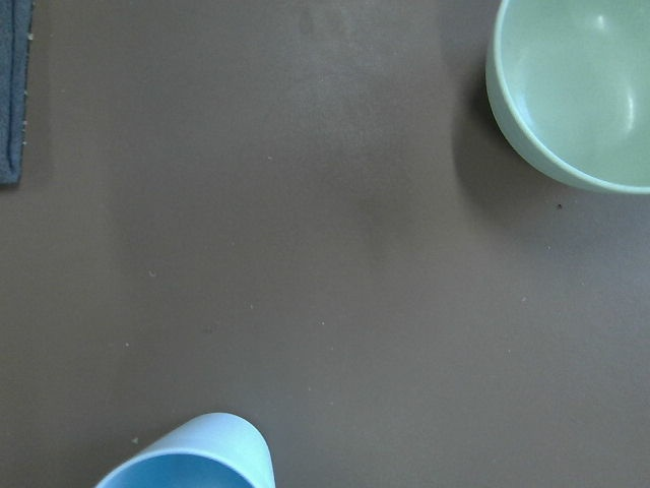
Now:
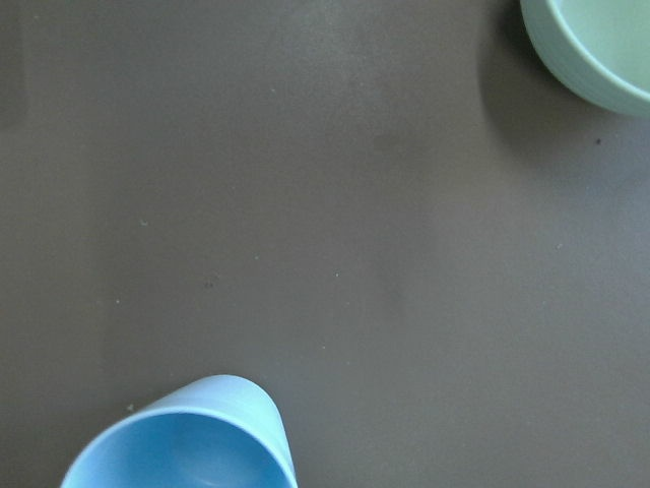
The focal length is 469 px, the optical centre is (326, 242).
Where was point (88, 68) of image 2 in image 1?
[107, 136]
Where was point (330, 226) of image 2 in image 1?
[318, 279]
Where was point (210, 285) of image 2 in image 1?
[210, 330]
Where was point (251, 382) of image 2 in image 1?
[243, 420]
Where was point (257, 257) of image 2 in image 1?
[252, 306]
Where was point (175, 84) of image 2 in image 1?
[183, 151]
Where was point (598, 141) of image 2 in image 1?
[559, 206]
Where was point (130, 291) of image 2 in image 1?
[138, 335]
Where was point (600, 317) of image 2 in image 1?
[561, 365]
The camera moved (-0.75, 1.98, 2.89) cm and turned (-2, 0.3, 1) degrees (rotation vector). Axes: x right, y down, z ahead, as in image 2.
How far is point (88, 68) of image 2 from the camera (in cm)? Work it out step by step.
In image 1: (107, 136)
Lens distortion: small
With the camera's turn undone = (107, 136) rotated by (2, -0.3, -1) degrees = (100, 122)
Disparity in y = 122 - 68 = 54 px
Pixels from centre = 122 - 242 = -120 px
Depth = (focal length * move down - pixels from centre * move ahead) / disparity = (469 * 1.98 - (-120) * 2.89) / 54 = (928.62 - (-346.8)) / 54 = 1275.42 / 54 = 23.6 cm
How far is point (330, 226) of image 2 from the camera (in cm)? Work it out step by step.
In image 1: (318, 279)
Lens distortion: small
With the camera's turn undone = (318, 279) rotated by (2, -0.3, -1) degrees = (316, 263)
Disparity in y = 263 - 226 = 37 px
Pixels from centre = 263 - 242 = 21 px
Depth = (focal length * move down - pixels from centre * move ahead) / disparity = (469 * 1.98 - 21 * 2.89) / 37 = (928.62 - 60.69) / 37 = 867.93 / 37 = 23.5 cm
